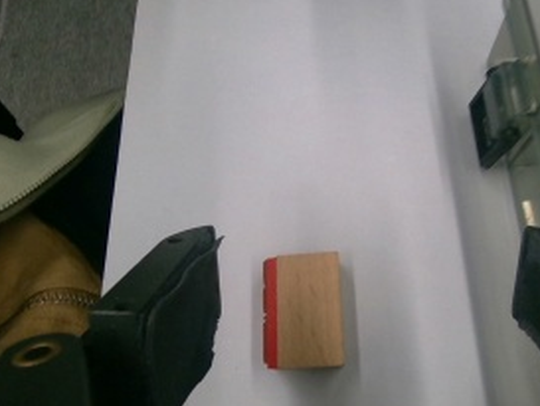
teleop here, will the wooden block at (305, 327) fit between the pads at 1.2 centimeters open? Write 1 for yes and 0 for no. 0
